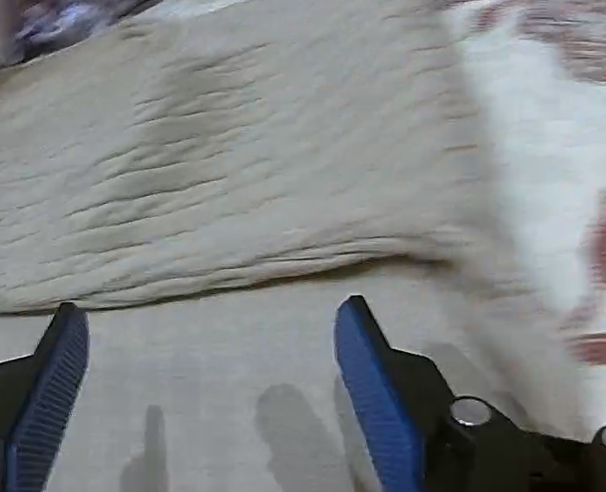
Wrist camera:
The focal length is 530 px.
<question>Guess how far the beige crinkled garment located at column 214, row 167 is from the lens. Round it. Reply in plain English.</question>
<answer>The camera is 22 centimeters from the beige crinkled garment located at column 214, row 167.</answer>
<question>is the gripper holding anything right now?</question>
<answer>no, nothing between its jaws</answer>
<question>Estimate the distance between the camera and the spot at pixel column 154, row 432. Round it. Reply in plain English.</question>
<answer>That's 18 centimeters.</answer>
<question>Order the spot at pixel column 129, row 105 and the spot at pixel column 35, row 330 by distance to the camera: which is closest? Reply in plain English.</question>
<answer>Closer: the spot at pixel column 35, row 330</answer>
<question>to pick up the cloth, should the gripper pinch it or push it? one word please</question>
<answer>pinch</answer>
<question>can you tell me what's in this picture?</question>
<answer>an open gripper with blue pads is over a wrinkled beige cloth, with a white and reddish patterned surface off to the right.</answer>
